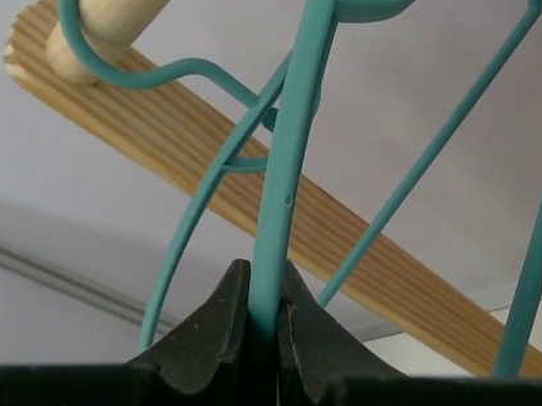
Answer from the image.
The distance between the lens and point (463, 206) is 53.3 cm.
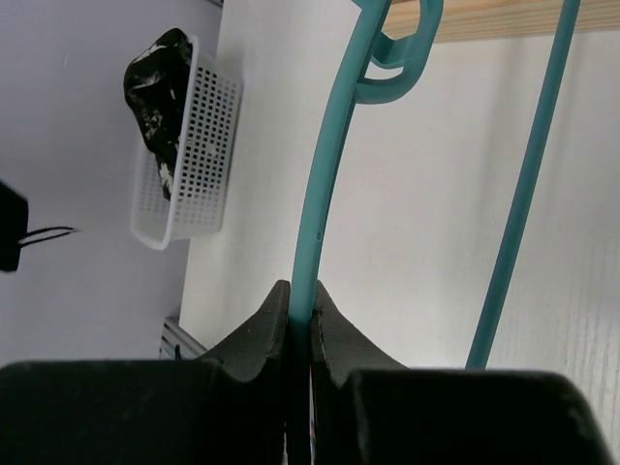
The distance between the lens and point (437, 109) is 35.4 cm.
